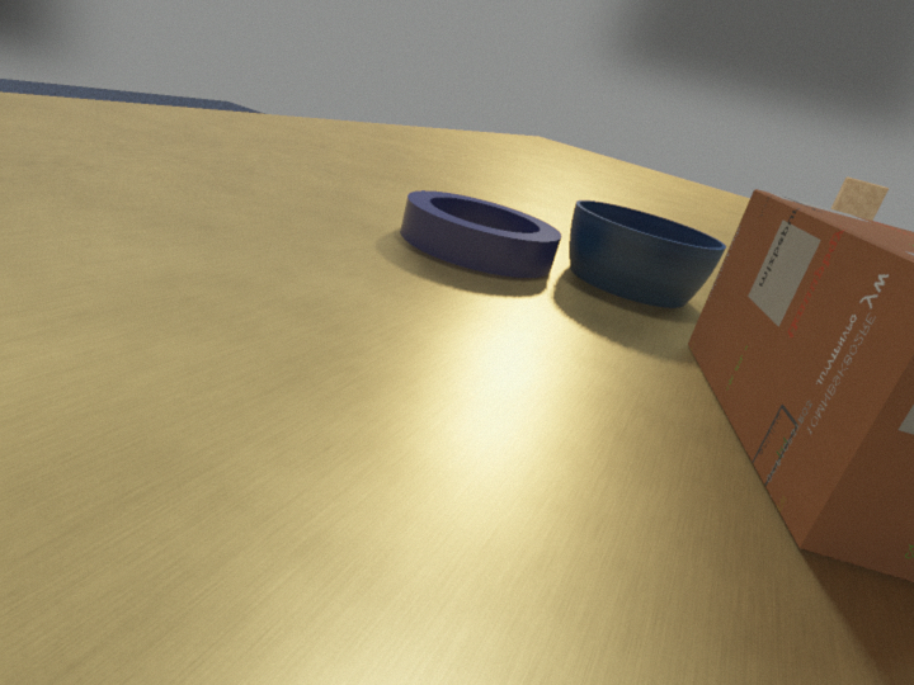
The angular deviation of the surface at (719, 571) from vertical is 90°.
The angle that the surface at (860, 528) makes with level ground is 90°.
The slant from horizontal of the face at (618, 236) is 86°.
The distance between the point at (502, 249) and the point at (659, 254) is 10cm.
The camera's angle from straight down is 67°.
